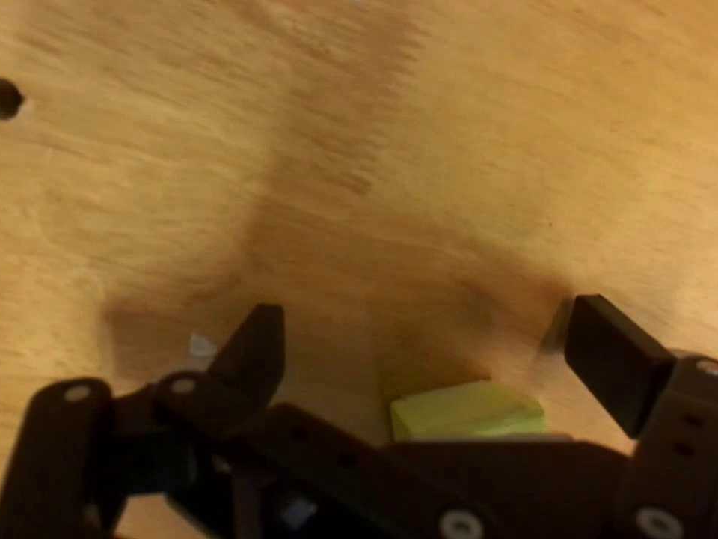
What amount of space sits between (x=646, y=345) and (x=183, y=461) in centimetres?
10.7

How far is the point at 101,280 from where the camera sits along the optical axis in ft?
0.460

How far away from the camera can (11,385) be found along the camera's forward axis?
143 mm

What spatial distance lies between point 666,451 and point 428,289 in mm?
80

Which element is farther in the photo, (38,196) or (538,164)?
(538,164)

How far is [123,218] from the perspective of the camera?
138 millimetres

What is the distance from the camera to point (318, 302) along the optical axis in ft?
0.502

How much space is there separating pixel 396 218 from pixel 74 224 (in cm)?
8.4

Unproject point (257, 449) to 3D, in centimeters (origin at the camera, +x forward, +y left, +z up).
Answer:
(9.1, 1.7, -3.0)

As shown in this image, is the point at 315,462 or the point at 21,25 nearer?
the point at 315,462

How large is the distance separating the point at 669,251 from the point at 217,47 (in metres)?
0.140

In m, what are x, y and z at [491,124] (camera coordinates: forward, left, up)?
(0.150, -0.035, 0.039)

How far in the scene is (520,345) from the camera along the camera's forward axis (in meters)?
0.168

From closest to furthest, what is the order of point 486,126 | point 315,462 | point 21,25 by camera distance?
point 315,462
point 21,25
point 486,126

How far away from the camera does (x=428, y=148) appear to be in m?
0.148

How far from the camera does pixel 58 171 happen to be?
5.19 inches

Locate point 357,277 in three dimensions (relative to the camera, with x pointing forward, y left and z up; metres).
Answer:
(0.153, 0.001, -0.002)

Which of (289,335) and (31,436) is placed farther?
(289,335)

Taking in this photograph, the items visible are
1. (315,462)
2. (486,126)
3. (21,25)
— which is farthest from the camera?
(486,126)

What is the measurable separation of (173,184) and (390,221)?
0.190 ft

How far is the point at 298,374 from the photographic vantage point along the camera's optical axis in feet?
0.516

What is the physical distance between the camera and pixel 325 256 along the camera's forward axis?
0.150 meters

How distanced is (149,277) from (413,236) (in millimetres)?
72
